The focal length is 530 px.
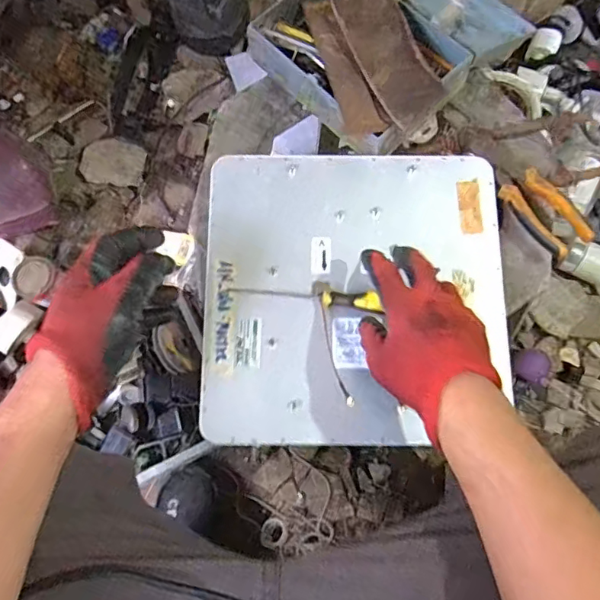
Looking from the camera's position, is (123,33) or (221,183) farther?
(123,33)

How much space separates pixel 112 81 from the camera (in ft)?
3.63

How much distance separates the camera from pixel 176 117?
41.71 inches

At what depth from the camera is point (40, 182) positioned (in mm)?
926

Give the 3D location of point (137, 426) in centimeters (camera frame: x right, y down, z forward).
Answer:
(-24.1, 18.8, 78.5)

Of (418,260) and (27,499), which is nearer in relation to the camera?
(27,499)

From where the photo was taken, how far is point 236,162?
22.69 inches

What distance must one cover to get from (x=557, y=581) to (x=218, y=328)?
34.9cm

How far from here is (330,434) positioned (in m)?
0.51

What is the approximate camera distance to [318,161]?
58.1 cm

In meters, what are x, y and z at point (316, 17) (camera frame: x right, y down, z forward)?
(0.020, -0.332, 0.630)

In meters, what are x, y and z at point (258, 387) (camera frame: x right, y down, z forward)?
(-0.040, 0.086, 0.518)

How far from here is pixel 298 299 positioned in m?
0.54

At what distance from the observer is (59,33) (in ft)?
3.75

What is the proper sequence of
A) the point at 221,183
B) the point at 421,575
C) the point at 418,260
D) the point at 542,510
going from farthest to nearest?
1. the point at 221,183
2. the point at 418,260
3. the point at 421,575
4. the point at 542,510

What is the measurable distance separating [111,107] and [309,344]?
30.75 inches

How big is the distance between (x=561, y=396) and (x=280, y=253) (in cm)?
59.8

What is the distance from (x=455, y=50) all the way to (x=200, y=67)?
0.66m

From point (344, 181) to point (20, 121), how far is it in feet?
2.73

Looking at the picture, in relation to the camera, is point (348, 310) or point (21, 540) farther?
point (348, 310)

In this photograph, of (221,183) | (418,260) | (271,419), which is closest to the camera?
(418,260)

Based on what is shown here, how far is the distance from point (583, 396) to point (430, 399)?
0.63 meters

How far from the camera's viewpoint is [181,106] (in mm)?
1068
